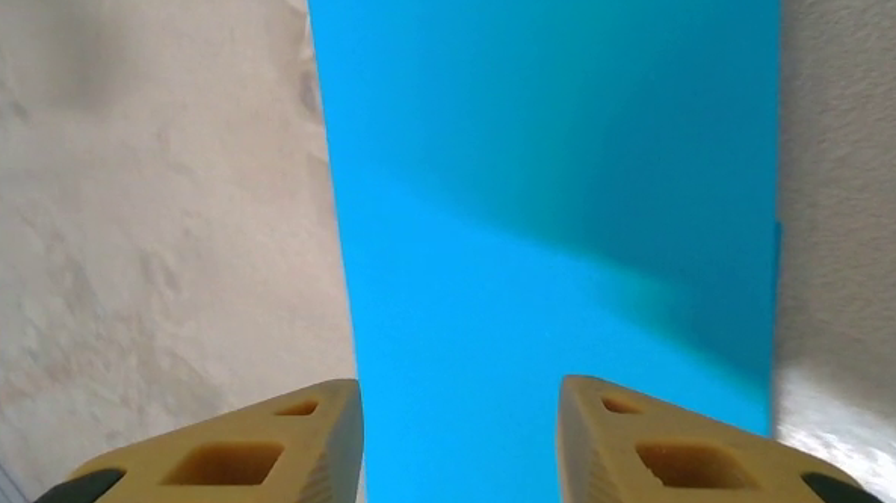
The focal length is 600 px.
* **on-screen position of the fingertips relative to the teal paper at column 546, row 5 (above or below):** below
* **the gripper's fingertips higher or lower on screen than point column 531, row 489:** higher
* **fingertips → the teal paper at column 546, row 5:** 7 cm
